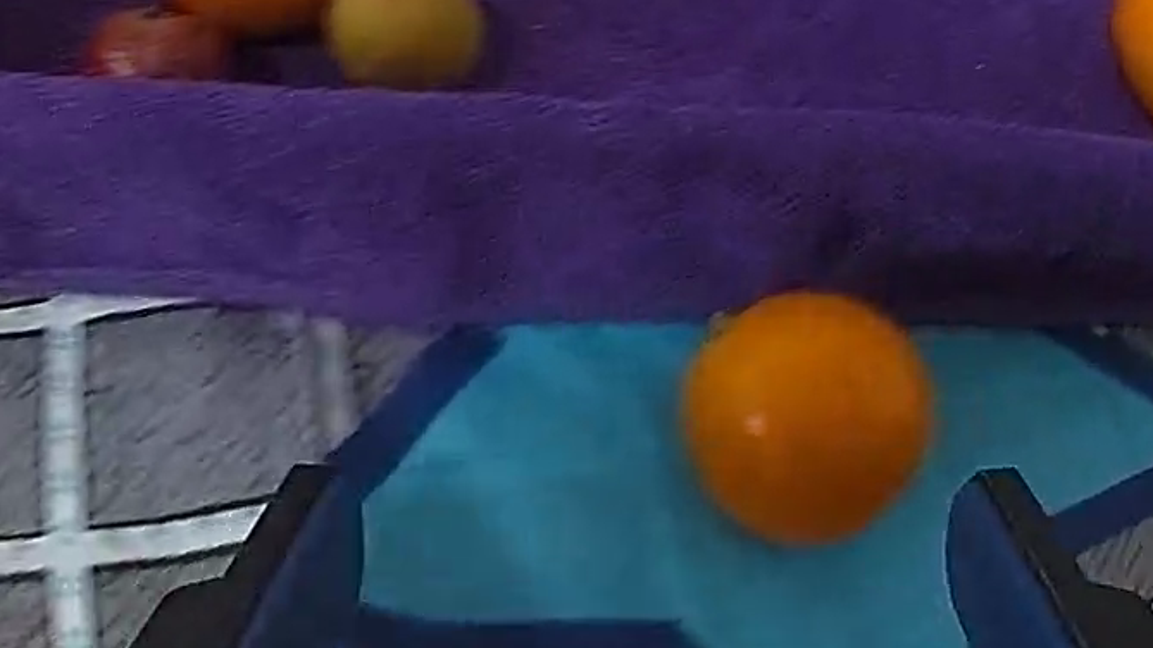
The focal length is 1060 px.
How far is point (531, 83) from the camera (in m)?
0.18
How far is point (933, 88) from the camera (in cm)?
19.9
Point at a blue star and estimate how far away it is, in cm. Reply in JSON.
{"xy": [673, 564], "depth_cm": 13.9}
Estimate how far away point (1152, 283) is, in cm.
16.6
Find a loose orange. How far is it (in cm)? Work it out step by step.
Pixel: (809, 414)
Edges: (696, 472), (921, 360)
Size in pixels = sqrt((921 - 696)^2 + (472 - 360)^2) = 251 px
Actual size ≈ 3.3 cm
Depth = focal length * actual size / size in pixels = 1060 * 3.3 / 251 = 13.9 cm
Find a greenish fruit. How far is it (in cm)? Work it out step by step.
Pixel: (404, 21)
Edges: (323, 20), (485, 20)
Size in pixels = 485 - 323 = 162 px
Actual size ≈ 2.6 cm
Depth = focal length * actual size / size in pixels = 1060 * 2.6 / 162 = 17.0 cm
